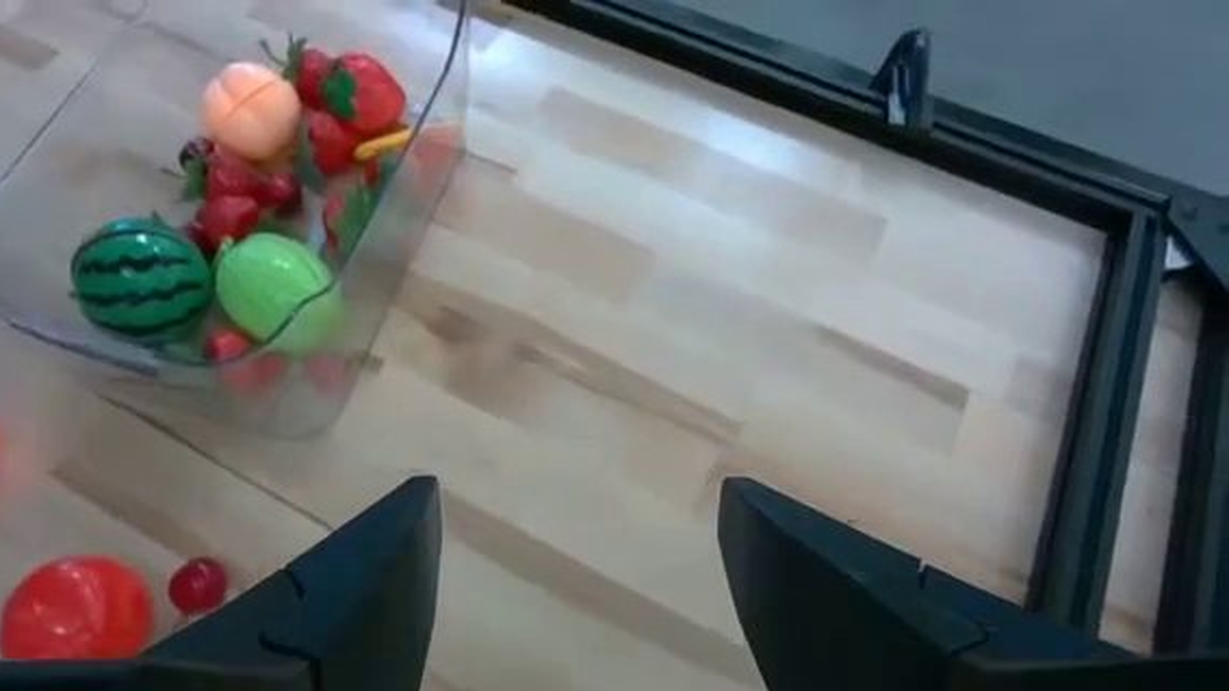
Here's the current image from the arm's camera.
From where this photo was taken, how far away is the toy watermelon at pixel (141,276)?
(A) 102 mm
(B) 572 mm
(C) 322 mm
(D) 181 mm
C

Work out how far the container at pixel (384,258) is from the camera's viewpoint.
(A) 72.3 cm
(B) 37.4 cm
B

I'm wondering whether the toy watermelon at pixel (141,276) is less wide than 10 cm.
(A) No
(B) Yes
B

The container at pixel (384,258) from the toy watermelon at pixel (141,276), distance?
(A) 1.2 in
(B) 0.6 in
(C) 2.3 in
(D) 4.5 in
D

